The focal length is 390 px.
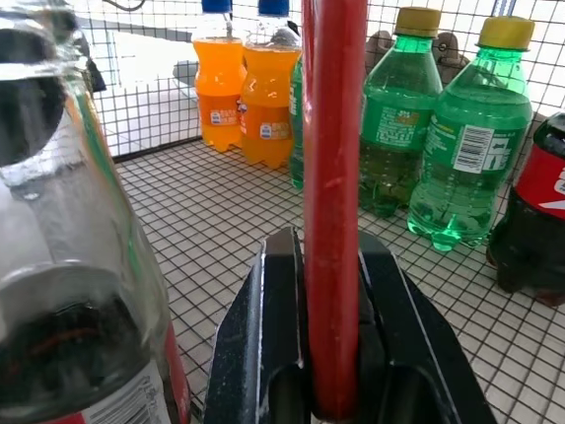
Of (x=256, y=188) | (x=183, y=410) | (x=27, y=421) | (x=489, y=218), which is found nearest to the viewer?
(x=27, y=421)

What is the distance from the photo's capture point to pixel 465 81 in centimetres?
26.7

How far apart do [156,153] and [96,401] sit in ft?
1.186

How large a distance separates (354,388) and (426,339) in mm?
14

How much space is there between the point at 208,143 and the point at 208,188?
92 millimetres

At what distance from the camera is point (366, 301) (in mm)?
68

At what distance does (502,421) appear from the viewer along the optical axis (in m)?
0.190

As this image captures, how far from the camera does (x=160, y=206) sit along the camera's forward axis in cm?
33.4

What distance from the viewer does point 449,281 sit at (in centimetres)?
28.0

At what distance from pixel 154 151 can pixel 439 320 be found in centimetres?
41.1

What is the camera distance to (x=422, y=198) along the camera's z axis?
0.309m

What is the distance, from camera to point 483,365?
217 millimetres

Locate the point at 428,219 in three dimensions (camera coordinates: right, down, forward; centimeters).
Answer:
(11.5, 0.6, 30.9)

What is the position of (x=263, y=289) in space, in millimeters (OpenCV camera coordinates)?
(-3, 14, 70)

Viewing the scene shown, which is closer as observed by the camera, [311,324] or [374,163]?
[311,324]

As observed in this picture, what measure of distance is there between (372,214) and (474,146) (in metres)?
0.112

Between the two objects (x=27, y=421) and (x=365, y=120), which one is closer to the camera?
(x=27, y=421)

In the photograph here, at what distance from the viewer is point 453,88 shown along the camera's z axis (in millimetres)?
273

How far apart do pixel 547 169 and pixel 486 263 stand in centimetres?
9.9

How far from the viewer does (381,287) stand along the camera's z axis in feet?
0.233

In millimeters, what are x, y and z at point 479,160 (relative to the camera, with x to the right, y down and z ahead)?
(134, -35, 265)

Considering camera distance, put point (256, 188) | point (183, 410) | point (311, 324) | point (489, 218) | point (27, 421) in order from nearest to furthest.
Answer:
point (311, 324)
point (27, 421)
point (183, 410)
point (489, 218)
point (256, 188)

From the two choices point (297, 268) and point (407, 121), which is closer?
point (297, 268)
